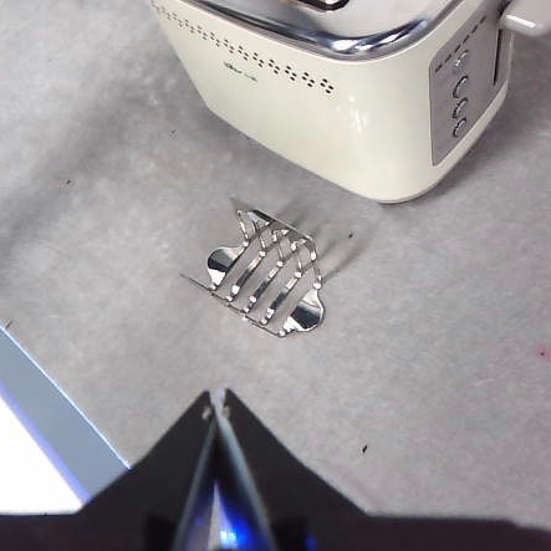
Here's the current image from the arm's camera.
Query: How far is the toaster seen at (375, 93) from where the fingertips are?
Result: Around 10.0 inches, I'd say.
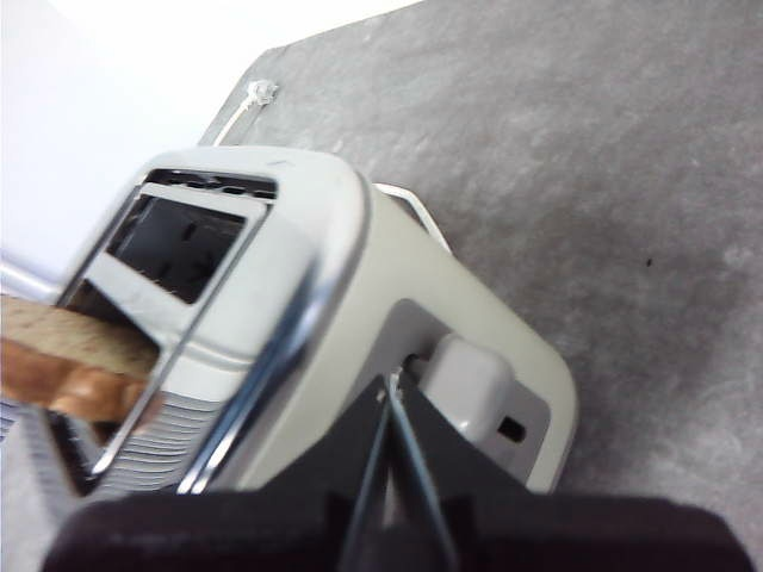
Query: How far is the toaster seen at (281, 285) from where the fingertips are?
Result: Around 2.1 inches, I'd say.
